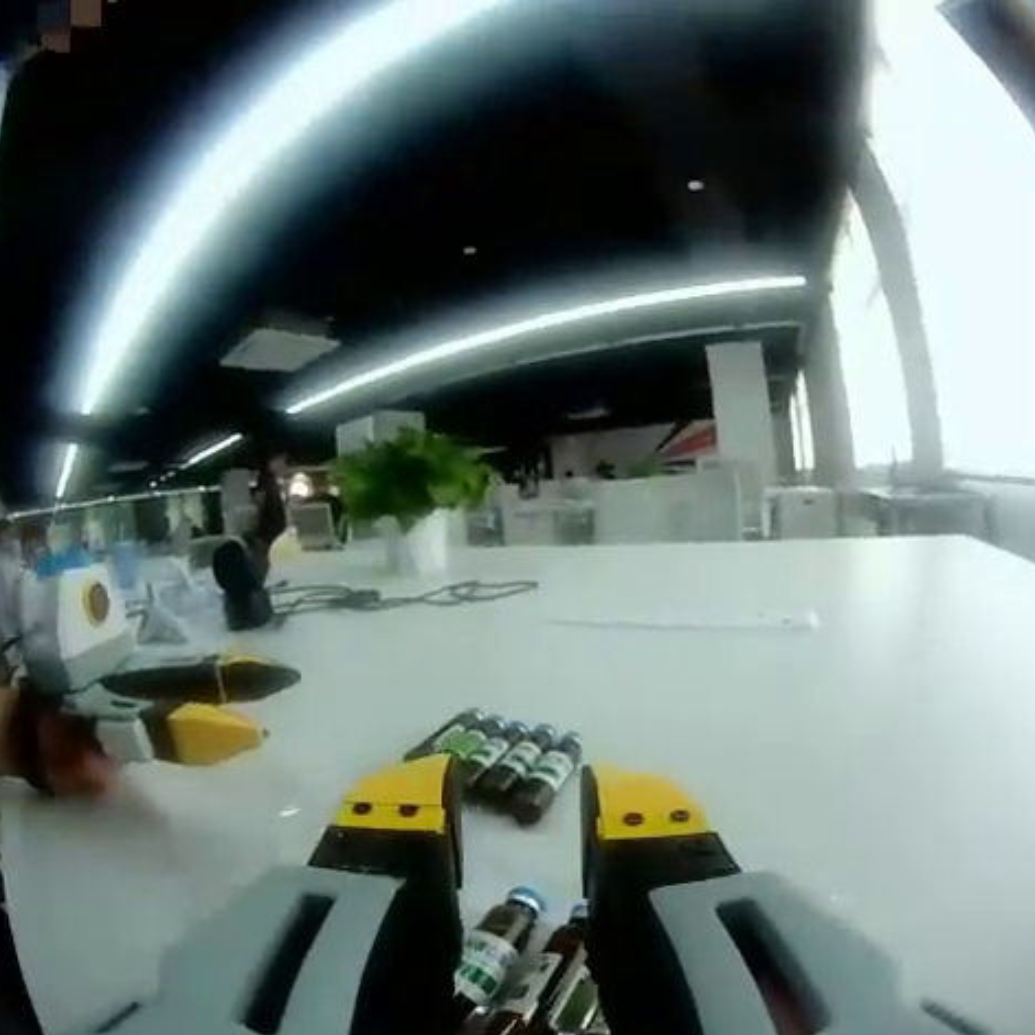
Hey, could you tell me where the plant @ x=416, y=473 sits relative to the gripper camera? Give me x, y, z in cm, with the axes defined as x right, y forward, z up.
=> -24.3, 90.6, 13.2
